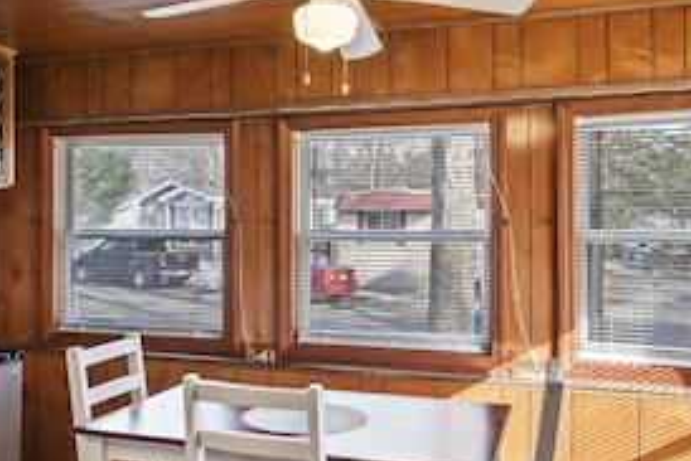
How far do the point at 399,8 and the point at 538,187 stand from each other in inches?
36.5

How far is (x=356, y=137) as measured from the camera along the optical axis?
3663mm

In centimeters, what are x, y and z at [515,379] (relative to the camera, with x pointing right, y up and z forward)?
(70, -62, 337)

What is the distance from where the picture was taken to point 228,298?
3.83 metres

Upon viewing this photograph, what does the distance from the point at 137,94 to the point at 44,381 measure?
1.54 metres

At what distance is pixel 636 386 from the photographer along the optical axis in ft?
10.6

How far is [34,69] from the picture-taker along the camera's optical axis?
413cm

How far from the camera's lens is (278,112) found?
3696mm

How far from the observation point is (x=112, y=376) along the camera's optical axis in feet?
12.8

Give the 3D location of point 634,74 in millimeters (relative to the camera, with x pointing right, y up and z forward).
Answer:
(1132, 614, 3234)

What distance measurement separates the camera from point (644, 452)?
3205 mm

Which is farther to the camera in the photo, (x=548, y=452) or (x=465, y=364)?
(x=465, y=364)

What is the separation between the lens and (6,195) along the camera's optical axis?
13.7 ft

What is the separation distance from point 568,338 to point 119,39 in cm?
242

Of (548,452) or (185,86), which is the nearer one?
(548,452)

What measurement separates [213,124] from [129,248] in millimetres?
781

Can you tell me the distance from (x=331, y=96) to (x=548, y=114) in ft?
3.09

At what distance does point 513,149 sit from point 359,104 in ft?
2.28

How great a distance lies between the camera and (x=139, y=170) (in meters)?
4.04

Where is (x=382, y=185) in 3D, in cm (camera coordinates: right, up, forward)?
(16, 20, 364)
